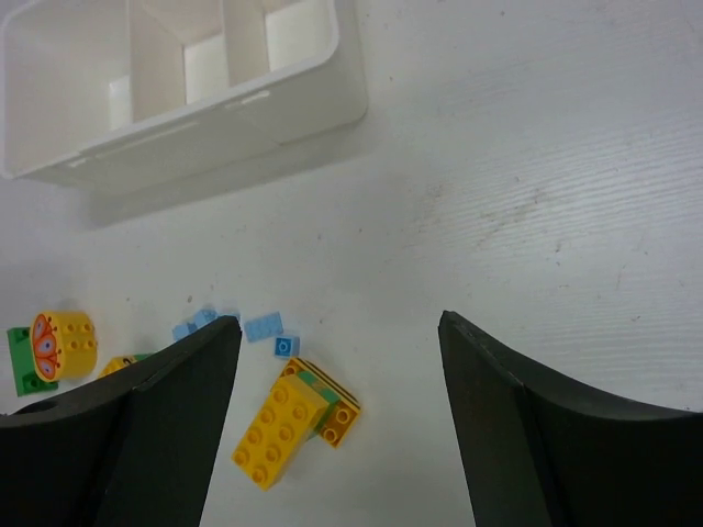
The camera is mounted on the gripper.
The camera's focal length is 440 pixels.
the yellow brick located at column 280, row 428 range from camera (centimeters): 26.1
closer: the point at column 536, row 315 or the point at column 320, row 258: point at column 536, row 315
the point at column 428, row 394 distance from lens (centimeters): 29.2
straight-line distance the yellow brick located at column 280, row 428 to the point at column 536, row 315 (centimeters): 17.4
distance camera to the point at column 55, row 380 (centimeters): 40.7
